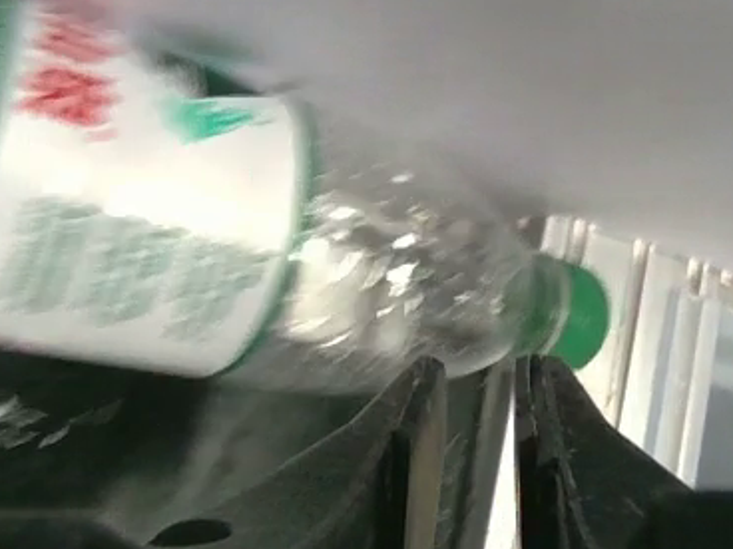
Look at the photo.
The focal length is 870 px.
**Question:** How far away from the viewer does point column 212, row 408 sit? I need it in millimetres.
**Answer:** 221 millimetres

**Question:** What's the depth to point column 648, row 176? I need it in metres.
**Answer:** 0.223 metres

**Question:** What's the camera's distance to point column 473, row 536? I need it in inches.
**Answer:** 10.1 inches

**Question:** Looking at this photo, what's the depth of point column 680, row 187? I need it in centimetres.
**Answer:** 22.6 centimetres

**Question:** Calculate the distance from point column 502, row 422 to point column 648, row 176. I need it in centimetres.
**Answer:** 8.9 centimetres

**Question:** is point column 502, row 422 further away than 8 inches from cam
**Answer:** yes

